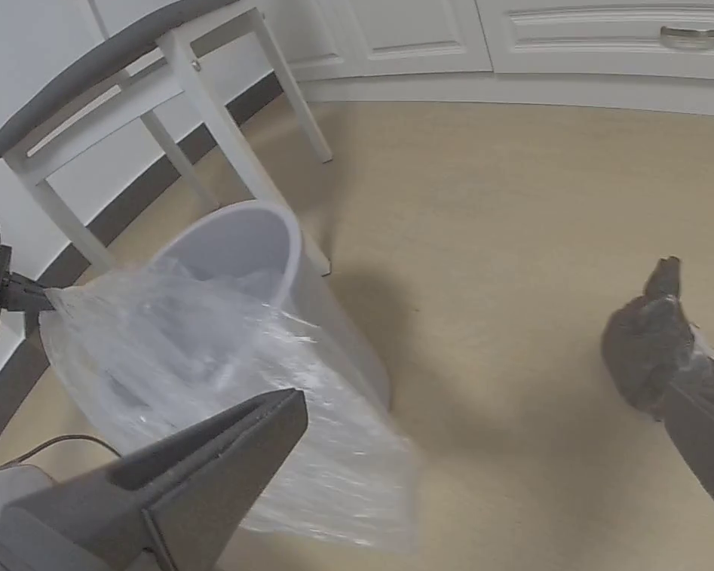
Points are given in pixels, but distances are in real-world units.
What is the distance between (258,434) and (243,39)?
61.11 inches

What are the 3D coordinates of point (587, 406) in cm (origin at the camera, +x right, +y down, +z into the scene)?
(22.4, 13.4, 35.3)

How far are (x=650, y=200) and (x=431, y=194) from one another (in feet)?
1.211

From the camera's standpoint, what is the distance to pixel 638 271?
398mm

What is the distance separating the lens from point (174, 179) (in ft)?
4.302

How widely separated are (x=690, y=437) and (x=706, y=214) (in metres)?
0.511

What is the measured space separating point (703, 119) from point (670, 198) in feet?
0.759

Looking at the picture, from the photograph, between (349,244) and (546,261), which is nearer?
(546,261)

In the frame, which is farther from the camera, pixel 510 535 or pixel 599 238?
pixel 599 238

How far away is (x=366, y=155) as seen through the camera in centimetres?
86.2

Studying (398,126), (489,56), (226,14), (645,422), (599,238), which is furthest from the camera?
(398,126)

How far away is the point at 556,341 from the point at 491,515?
199 mm

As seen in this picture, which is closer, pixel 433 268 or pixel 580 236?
pixel 580 236

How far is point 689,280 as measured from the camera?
35.5 cm

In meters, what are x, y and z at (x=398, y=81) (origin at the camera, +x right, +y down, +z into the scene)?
(0.086, -0.515, 0.915)

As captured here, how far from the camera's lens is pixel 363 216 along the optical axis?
0.720 metres

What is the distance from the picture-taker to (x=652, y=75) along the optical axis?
48.1 cm

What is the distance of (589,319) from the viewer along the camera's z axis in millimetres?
403

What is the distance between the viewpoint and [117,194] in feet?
3.992

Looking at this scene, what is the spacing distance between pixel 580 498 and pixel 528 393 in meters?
0.121

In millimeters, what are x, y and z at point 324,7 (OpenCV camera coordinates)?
(-122, -681, 852)

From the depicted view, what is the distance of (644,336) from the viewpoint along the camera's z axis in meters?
0.232

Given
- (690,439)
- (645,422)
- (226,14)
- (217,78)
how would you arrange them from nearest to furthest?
(690,439) → (645,422) → (226,14) → (217,78)
